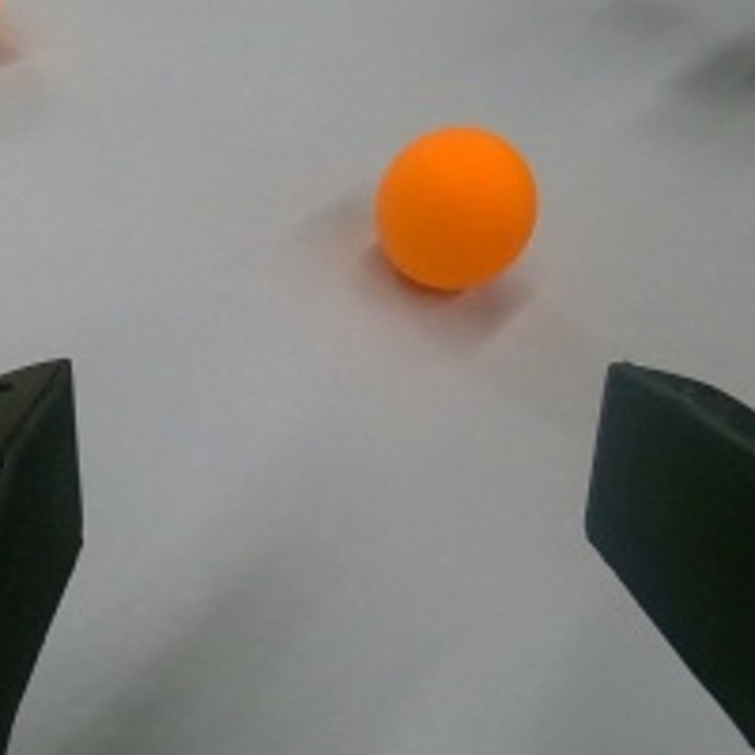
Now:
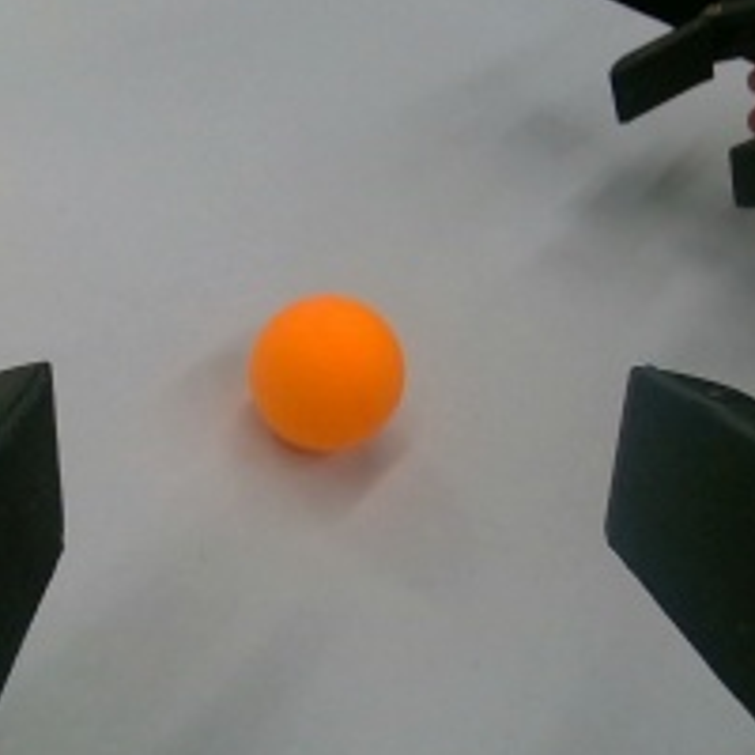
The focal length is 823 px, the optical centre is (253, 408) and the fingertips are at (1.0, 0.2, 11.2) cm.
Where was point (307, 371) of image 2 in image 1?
[437, 209]
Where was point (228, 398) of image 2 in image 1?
[352, 241]
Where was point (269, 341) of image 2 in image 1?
[397, 178]
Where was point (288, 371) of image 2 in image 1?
[417, 210]
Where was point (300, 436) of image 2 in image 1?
[428, 275]
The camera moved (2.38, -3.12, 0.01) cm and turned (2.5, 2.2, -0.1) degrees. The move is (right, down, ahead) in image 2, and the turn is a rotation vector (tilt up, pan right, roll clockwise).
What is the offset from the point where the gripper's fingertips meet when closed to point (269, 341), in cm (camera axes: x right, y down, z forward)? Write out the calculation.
Same point in image 1: (397, 178)
Lens distortion: small
Without the rotation = (397, 178) rotated by (-2.5, -2.2, 0.1) degrees = (364, 218)
Parallax in y = 218 - 341 = -123 px
Pixels from centre = 218 - 408 = -190 px
Depth = (focal length × move down - pixels from centre × move ahead) / parallax = (823 × (-3.12) - (-190) × 0.01) / (-123) = (-2567.76 - (-1.9)) / (-123) = -2565.86 / (-123) = 20.9 cm
Right of the camera = (x - centre x) × depth / focal length = (269 - 253) × 20.9 / 823 = 0.4 cm
Down from the camera = (y - centre y) × depth / focal length = (341 - 408) × 20.9 / 823 = -1.7 cm
Offset = (right, down, depth) - fingertips = (0.4, -1.7, 20.9) - (1.0, 0.2, 11.2) = (-0.6, -1.9, 9.7) cm
Would closing now pinch that exact spot? no
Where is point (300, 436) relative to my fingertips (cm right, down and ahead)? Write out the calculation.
Same point in image 1: (428, 275)
Lens distortion: small
Without the rotation = (428, 275) rotated by (-2.5, -2.2, 0.1) degrees = (394, 313)
Parallax in y = 313 - 436 = -123 px
Pixels from centre = 313 - 408 = -95 px
Depth = (focal length × move down - pixels from centre × move ahead) / parallax = (823 × (-3.12) - (-95) × 0.01) / (-123) = (-2567.76 - (-0.95)) / (-123) = -2566.81 / (-123) = 20.9 cm
Right of the camera = (x - centre x) × depth / focal length = (300 - 253) × 20.9 / 823 = 1.2 cm
Down from the camera = (y - centre y) × depth / focal length = (436 - 408) × 20.9 / 823 = 0.7 cm
Offset = (right, down, depth) - fingertips = (1.2, 0.7, 20.9) - (1.0, 0.2, 11.2) = (0.2, 0.5, 9.7) cm
Would closing now pinch that exact spot? no
